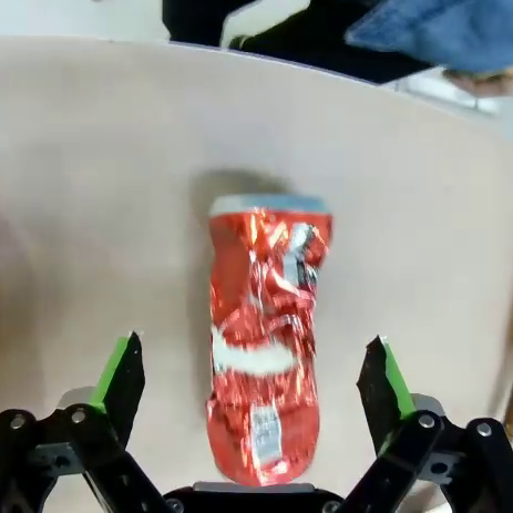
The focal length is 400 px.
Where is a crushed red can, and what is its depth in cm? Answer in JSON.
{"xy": [269, 238], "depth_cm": 13.4}
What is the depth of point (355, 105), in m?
0.18
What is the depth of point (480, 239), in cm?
22.6
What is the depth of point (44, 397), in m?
0.18
